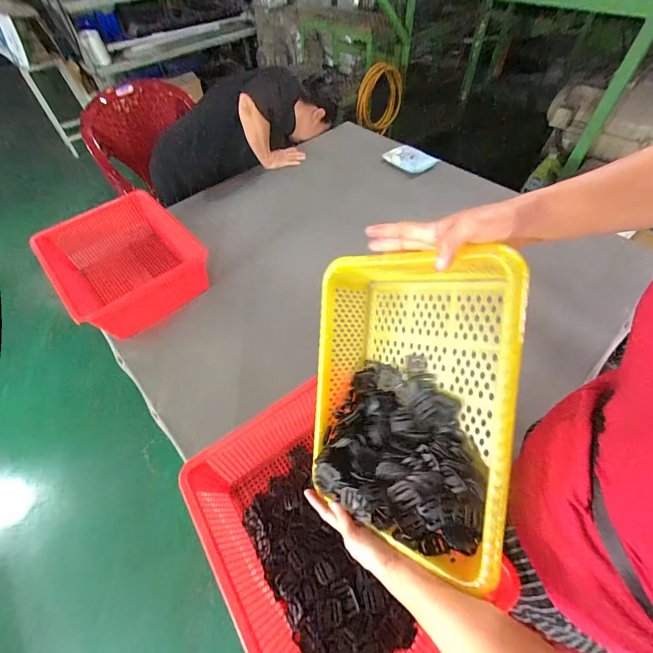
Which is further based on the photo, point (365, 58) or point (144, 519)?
point (365, 58)

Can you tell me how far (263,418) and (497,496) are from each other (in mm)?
338

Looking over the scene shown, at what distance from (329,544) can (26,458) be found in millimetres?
1357

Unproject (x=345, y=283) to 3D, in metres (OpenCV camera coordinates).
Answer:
(0.028, -0.064, 0.474)

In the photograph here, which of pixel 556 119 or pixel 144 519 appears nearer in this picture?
pixel 144 519

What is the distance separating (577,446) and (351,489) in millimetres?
258

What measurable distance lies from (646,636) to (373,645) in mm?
303

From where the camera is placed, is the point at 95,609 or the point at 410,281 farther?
the point at 95,609

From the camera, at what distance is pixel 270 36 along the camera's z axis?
2.080 m

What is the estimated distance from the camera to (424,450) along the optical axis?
413mm

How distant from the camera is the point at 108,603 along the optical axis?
0.993 meters

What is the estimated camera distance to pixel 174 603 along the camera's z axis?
98.8 centimetres

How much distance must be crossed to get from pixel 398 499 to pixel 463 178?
3.975 feet

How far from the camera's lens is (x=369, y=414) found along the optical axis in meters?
0.461

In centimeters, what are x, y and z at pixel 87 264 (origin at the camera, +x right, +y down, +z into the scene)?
(-67.5, -17.4, 90.1)

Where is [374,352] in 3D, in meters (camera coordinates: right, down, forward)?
(0.076, 0.040, 0.505)

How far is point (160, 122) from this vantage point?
4.563 ft

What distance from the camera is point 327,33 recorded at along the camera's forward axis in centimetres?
213.2

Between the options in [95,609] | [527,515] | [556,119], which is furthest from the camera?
[556,119]

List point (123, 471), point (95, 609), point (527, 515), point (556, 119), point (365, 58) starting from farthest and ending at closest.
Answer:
point (365, 58) → point (556, 119) → point (123, 471) → point (95, 609) → point (527, 515)

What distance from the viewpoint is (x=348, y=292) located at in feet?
1.584

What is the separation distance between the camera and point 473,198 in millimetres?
1333

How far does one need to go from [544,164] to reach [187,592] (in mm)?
2432
